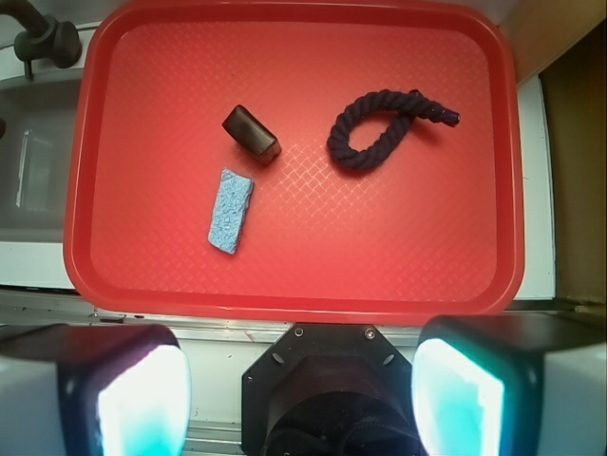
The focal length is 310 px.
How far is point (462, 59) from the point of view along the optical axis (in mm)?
297

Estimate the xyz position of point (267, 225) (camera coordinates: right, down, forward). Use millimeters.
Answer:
(-20, -6, 291)

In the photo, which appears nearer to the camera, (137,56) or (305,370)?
(305,370)

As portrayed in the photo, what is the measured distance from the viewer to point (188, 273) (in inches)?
11.39

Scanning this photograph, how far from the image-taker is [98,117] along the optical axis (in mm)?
296

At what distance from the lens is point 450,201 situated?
28.9 cm

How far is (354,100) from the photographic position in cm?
28.5

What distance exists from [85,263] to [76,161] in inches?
3.79

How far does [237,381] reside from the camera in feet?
0.932

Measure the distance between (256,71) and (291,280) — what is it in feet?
0.668

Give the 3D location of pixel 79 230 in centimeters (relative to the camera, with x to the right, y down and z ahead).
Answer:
(-19.5, -0.2, 28.3)

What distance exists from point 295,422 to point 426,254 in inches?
7.22

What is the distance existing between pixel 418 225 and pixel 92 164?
314 mm

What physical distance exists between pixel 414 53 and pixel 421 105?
0.069m

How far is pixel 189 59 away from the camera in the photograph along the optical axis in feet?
0.991

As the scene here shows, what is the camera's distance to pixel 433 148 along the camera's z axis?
0.292 metres

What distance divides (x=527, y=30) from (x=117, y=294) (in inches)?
17.88

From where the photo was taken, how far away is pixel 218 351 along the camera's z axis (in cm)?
28.6

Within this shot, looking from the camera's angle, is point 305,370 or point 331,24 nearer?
point 305,370

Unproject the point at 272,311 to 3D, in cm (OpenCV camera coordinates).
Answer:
(-1.5, 6.9, 27.5)
